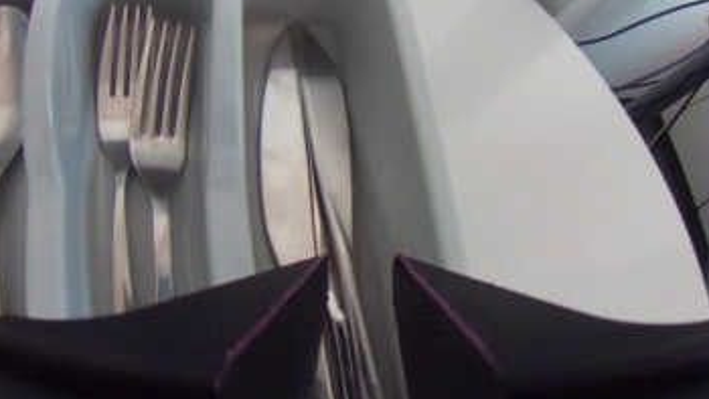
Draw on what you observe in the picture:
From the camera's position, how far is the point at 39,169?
12.7cm

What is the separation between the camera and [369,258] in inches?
6.93

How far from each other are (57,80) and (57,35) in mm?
15

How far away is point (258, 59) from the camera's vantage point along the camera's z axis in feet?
0.639

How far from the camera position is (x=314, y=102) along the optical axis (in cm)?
19.6

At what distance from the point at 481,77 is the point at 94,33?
0.653 ft

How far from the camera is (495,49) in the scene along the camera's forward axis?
0.840 feet

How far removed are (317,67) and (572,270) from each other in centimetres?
16.6

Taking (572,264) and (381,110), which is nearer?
(381,110)

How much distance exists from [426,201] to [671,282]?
217 mm

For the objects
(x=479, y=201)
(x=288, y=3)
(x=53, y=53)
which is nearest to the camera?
(x=53, y=53)

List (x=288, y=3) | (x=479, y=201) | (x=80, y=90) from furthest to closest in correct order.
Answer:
(x=479, y=201)
(x=288, y=3)
(x=80, y=90)

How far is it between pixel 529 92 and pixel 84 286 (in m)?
0.248

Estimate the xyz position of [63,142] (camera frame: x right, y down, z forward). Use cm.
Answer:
(-10.1, -1.7, 13.6)

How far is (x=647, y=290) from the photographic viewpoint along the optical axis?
237mm

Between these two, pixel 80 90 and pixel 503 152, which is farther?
pixel 503 152

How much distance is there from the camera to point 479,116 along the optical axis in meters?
0.234

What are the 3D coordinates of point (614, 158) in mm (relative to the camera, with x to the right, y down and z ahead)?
(167, -22, 262)

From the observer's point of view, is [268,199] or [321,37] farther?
[321,37]

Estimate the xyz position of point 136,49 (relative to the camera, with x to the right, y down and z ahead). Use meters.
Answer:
(-0.091, -0.060, 0.168)

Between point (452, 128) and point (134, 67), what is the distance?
0.501ft

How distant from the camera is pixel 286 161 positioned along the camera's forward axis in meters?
0.185

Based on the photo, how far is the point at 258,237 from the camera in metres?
0.172
